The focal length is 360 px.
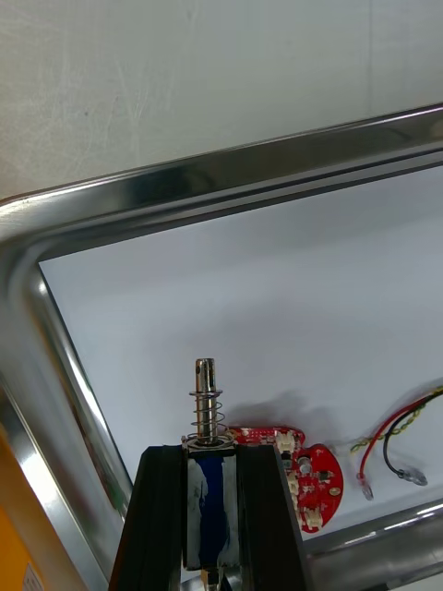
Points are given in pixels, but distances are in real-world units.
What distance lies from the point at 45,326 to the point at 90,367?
0.028 m

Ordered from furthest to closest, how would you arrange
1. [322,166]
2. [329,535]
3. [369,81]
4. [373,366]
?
[329,535], [373,366], [369,81], [322,166]

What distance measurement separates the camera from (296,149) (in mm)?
115

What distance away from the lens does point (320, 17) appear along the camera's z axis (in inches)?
5.15

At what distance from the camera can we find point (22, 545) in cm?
18.0

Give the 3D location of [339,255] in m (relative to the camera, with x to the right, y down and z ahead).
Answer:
(0.057, -0.014, 0.162)

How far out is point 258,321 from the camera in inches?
6.58

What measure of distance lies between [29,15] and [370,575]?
0.313 meters

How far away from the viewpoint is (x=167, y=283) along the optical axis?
0.505 ft

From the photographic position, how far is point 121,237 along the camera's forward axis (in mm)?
144

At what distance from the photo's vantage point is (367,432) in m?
0.203

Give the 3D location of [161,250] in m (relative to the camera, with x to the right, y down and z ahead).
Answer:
(-0.021, -0.015, 0.149)

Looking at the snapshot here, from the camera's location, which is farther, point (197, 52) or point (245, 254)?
point (245, 254)

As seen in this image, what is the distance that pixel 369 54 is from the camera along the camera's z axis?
138mm

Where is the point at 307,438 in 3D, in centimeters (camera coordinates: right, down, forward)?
(5.2, 8.3, 19.7)

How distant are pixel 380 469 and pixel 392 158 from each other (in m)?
0.182

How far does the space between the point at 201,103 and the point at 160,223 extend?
4.7 centimetres

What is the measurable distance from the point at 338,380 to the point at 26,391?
145 millimetres

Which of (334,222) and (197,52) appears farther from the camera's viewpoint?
(334,222)

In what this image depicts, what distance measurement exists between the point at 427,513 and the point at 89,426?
218mm

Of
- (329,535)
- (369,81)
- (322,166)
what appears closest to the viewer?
(322,166)

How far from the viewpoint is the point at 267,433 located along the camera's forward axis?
0.179m
